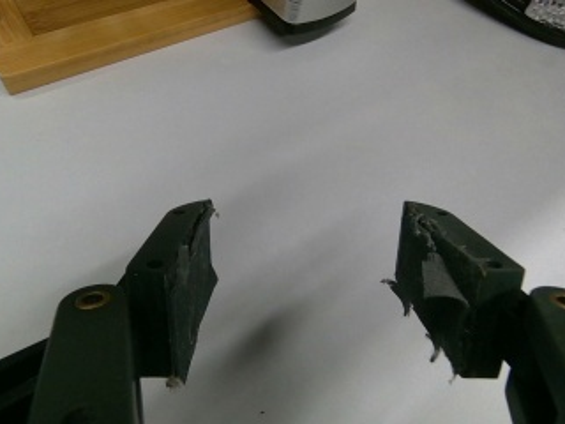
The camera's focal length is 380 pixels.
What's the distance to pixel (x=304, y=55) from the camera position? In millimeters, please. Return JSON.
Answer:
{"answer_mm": 208}
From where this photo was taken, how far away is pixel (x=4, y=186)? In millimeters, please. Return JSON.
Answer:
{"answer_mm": 147}
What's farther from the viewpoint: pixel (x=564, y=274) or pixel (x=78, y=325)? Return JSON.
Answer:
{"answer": "pixel (x=564, y=274)"}
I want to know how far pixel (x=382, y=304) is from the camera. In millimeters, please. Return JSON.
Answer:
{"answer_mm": 151}
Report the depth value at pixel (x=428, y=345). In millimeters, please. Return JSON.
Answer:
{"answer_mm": 146}
